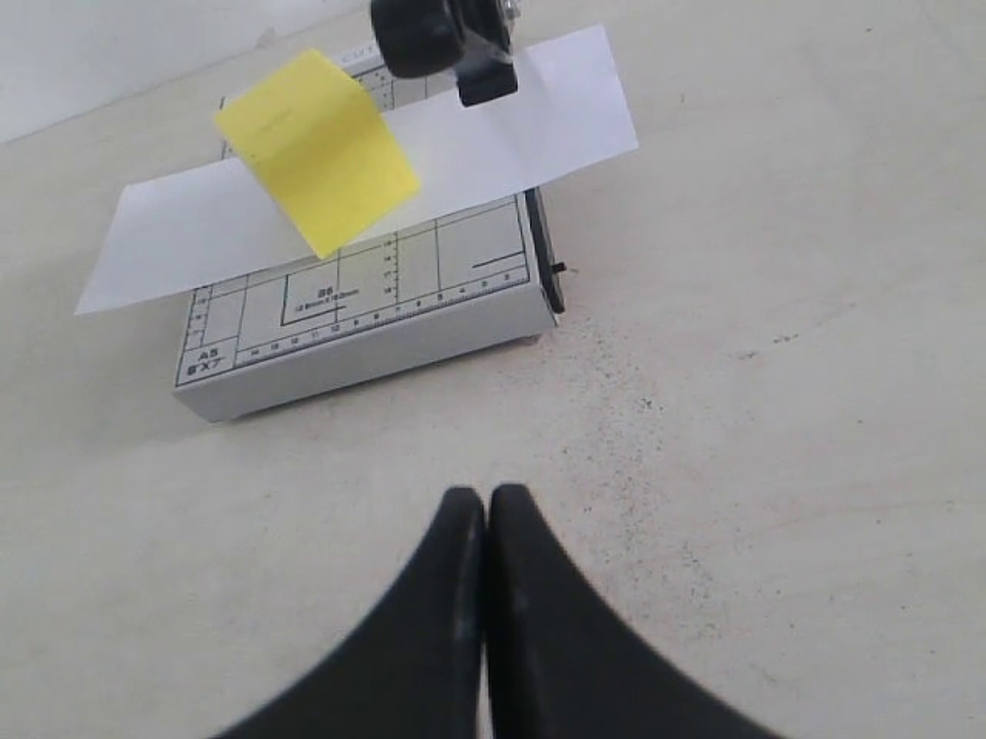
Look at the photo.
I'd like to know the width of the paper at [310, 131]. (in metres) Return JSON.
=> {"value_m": 0.061}
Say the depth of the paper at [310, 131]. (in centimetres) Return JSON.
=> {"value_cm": 33.2}
